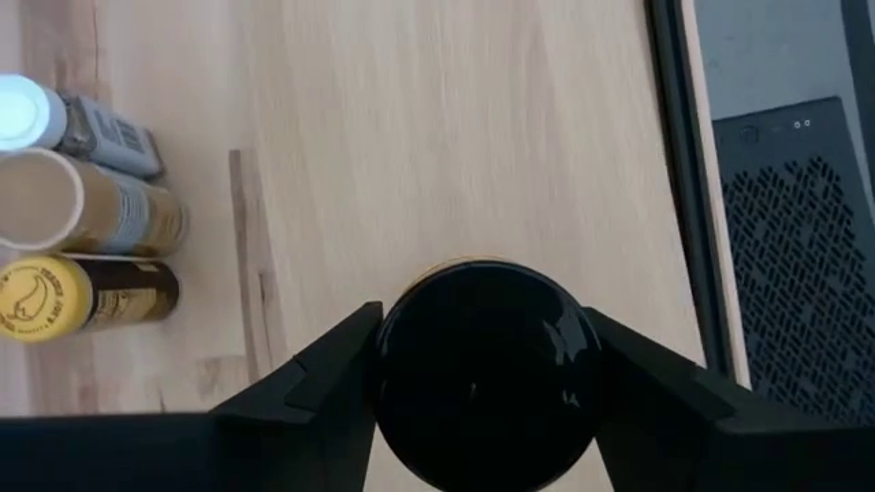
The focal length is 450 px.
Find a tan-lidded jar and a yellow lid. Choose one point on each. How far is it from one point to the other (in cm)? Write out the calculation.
Tan-lidded jar: pixel (79, 209), depth ≈ 24.6 cm
Yellow lid: pixel (44, 280), depth ≈ 24.4 cm
Difference in the image plane ≈ 4.4 cm
Depth difference = 24.6 - 24.4 = 0.2 cm
Total distance = √(difference in the image plane² + depth difference²) = √(4.4² + 0.2²) = 4.4 cm
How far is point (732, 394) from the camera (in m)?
0.065
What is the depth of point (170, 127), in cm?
36.1
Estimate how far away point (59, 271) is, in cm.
24.7
